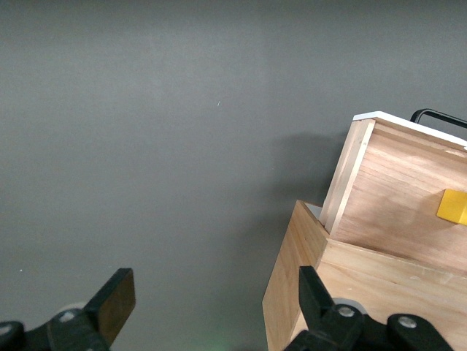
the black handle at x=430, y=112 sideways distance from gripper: Right 12.0in.
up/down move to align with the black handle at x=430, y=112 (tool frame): Up 5.4in.
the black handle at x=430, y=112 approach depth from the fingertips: 10.7in.
